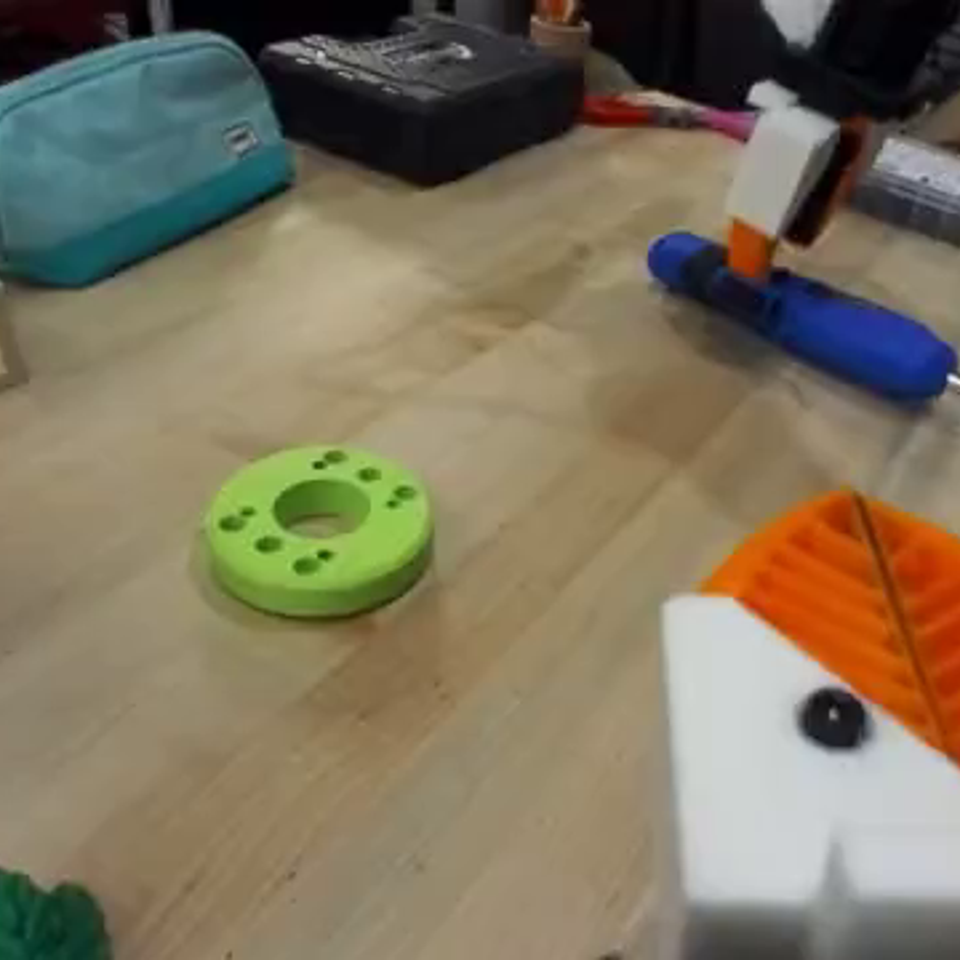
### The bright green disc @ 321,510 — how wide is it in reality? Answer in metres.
0.084 metres

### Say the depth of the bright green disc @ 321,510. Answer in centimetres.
41.1 centimetres

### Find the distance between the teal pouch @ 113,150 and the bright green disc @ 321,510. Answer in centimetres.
28.4 centimetres

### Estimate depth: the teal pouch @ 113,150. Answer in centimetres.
54.2 centimetres

